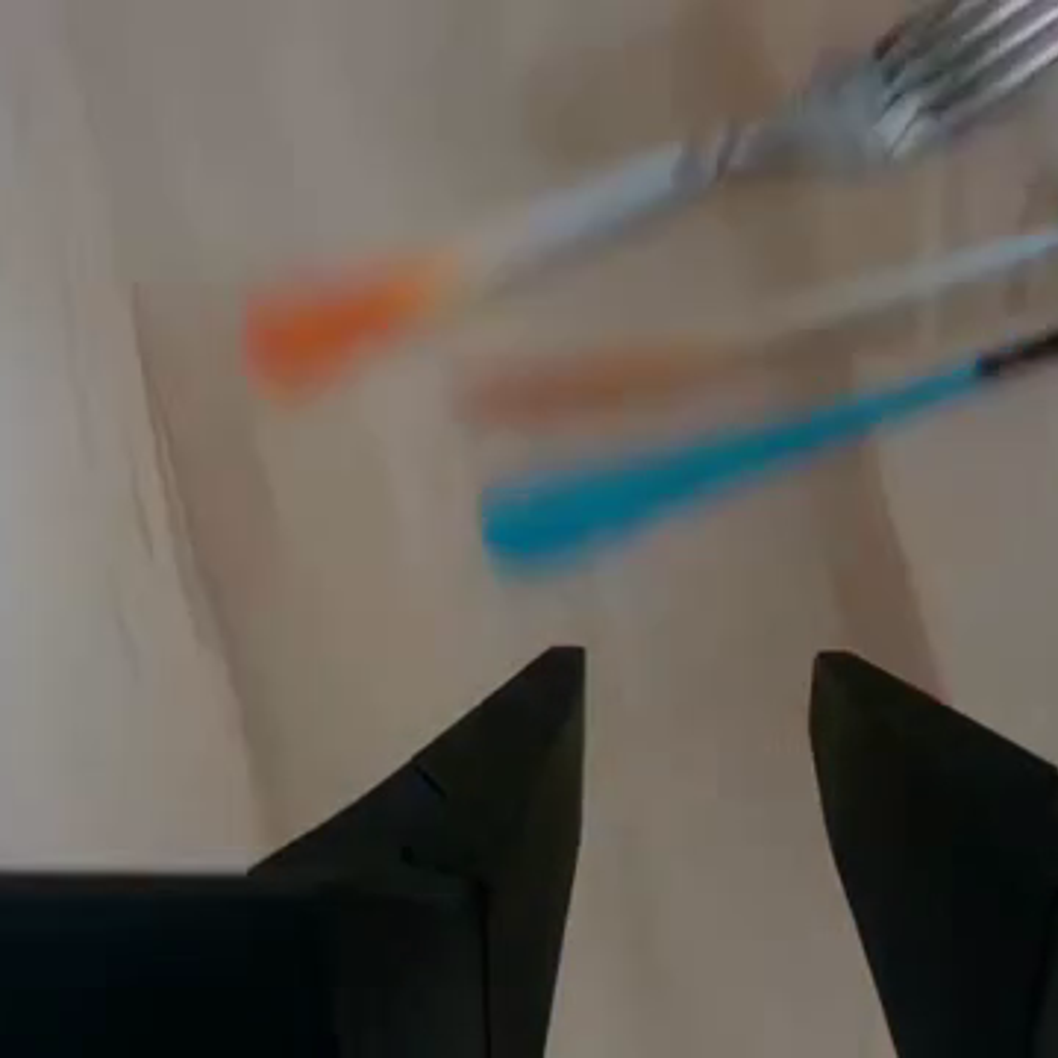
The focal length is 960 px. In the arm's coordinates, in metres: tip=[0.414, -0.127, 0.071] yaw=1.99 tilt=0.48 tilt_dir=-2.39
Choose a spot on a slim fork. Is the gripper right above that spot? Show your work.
Slim fork: pixel (559, 512)
Spot straight below the gripper: (749, 678)
Error right in the picture ~ -0.037 m
Error up in the picture ~ 0.033 m
Picture right, in the arm's axes = (cos(yaw), sin(yaw)) = (cos(1.99), sin(1.99)) = (-0.407, 0.913)
Picture up, in the arm's axes = (-sin(yaw), cos(yaw)) = (-0.913, -0.407)
Move = error right * picture right + error up * picture up = -0.037 * (-0.407, 0.913) + 0.033 * (-0.913, -0.407) = (-0.015, -0.047) m
Target = tip + move = (0.414, -0.127) + (-0.015, -0.047) = (0.399, -0.174) m
Distance to move = sqrt((-0.015)**2 + (-0.047)**2) = 0.049 m
Lined up (within 0.02 m)? 0.049 >= 0.02, so no
